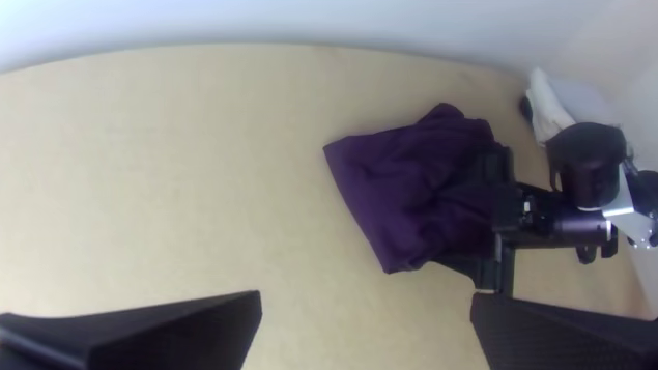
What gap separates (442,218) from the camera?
1.263 ft

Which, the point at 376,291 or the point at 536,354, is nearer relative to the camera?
the point at 536,354

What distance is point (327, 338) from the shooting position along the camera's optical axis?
309 mm

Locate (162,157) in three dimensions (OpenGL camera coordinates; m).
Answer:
(-0.174, 0.031, -0.343)

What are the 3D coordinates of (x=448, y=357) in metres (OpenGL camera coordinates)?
(0.126, -0.186, -0.339)

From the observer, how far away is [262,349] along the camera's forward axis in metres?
0.284

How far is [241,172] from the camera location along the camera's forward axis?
0.368 m

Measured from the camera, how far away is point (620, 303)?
1.680 feet

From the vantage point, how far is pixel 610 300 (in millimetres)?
503

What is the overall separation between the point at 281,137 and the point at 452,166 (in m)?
0.209

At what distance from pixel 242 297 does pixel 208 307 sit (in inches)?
0.74

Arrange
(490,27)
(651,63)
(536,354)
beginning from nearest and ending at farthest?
(536,354) → (490,27) → (651,63)

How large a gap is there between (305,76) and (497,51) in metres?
0.630

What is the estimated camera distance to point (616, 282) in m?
0.539

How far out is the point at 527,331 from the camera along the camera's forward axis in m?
0.071

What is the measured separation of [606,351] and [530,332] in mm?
27

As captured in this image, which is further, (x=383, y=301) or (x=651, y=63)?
(x=651, y=63)

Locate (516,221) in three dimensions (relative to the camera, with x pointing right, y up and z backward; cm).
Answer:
(17.2, -3.2, -29.6)

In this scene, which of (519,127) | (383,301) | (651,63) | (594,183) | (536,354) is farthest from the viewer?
(651,63)

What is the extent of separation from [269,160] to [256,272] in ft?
0.417

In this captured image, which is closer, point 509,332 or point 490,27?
point 509,332

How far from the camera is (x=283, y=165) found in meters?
0.392

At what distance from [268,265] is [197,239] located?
72 mm
